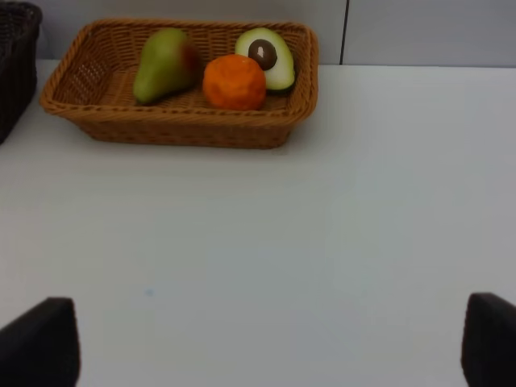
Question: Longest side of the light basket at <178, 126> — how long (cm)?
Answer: 29.8 cm

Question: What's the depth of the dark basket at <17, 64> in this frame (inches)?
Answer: 21.8 in

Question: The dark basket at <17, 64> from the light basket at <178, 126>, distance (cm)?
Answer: 20.3 cm

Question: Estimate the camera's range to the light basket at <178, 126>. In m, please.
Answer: 0.522 m

